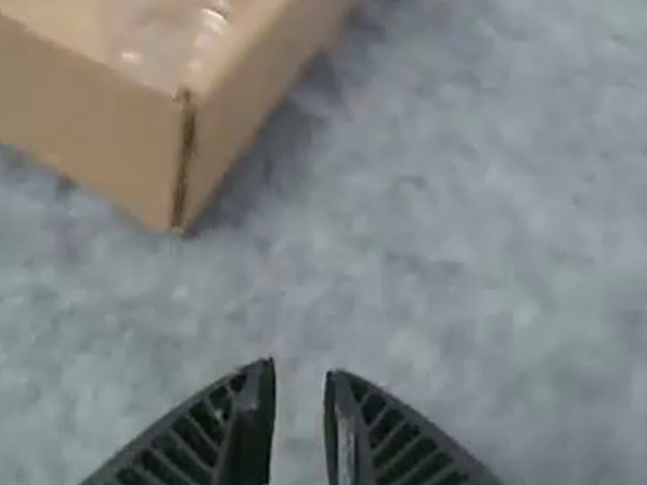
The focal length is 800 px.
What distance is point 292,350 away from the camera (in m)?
0.196

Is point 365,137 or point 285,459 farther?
point 365,137

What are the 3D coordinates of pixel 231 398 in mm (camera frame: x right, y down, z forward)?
(-14, 23, 119)

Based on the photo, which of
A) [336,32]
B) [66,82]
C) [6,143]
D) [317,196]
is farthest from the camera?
[336,32]

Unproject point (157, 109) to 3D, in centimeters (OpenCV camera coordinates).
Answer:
(-3.2, -2.5, 15.5)

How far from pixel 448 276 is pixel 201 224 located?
0.224 feet

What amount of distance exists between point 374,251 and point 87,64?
94 millimetres

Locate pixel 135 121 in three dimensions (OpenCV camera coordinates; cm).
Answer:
(-3.7, -2.4, 16.2)

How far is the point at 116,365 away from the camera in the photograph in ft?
0.604

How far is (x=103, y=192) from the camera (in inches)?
7.46

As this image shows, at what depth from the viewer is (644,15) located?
0.294 m

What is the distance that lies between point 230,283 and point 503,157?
0.318ft

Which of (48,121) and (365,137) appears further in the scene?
(365,137)

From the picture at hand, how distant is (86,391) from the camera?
0.179 metres

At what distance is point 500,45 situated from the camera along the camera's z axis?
26.9cm

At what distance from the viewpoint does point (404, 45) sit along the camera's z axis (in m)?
0.260

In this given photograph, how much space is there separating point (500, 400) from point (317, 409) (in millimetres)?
49

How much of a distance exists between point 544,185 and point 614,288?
0.038 metres

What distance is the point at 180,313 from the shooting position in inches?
7.69

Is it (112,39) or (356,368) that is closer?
(356,368)

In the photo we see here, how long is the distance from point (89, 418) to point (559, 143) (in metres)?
0.163

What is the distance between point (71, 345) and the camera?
0.184 metres

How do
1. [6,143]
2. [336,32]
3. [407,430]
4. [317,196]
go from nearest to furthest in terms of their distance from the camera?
[407,430]
[6,143]
[317,196]
[336,32]
